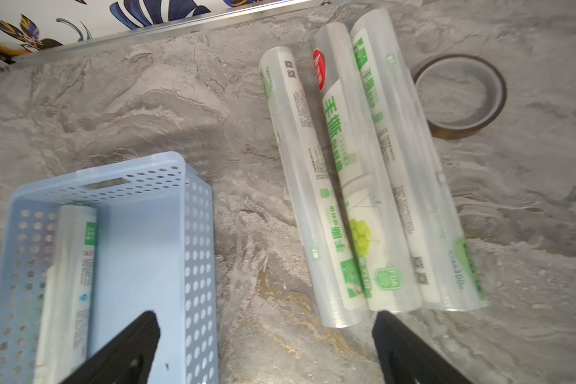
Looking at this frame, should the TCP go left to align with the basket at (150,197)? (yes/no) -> yes
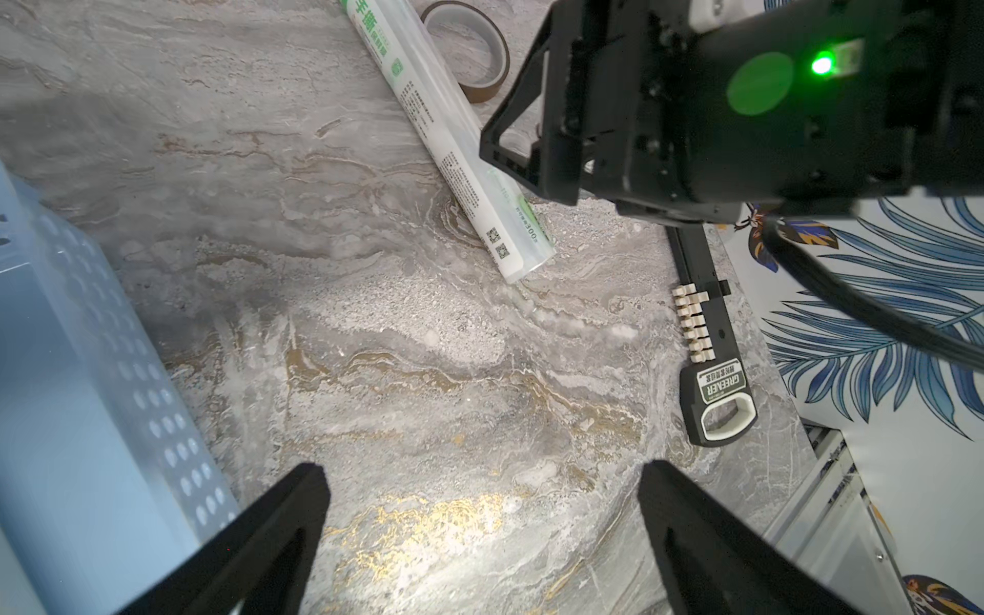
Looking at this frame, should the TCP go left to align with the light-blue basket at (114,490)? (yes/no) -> yes
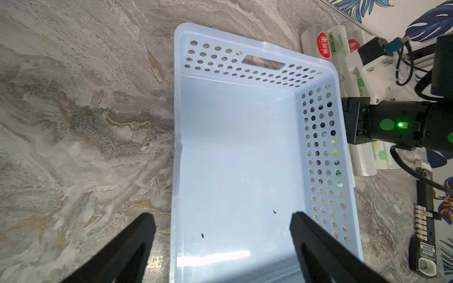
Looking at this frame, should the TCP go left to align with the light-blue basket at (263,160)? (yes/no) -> no
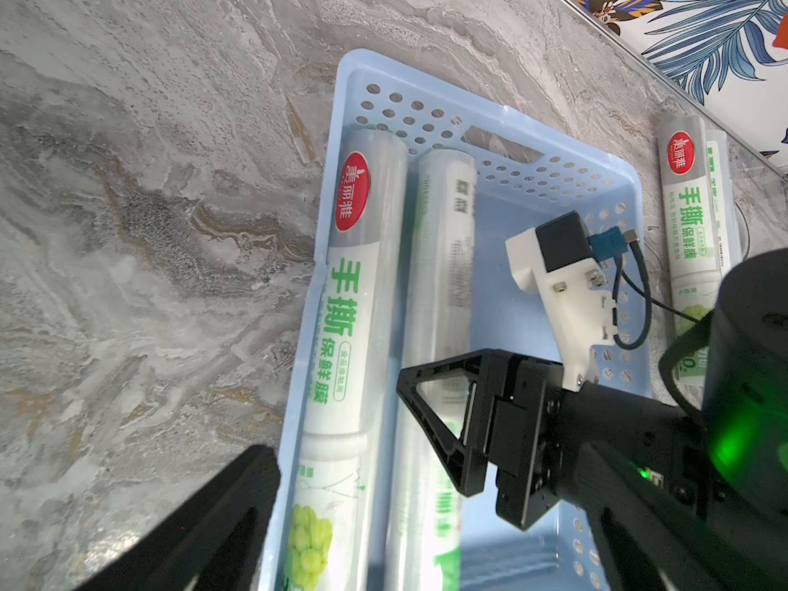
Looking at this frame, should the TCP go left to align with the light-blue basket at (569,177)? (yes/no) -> no
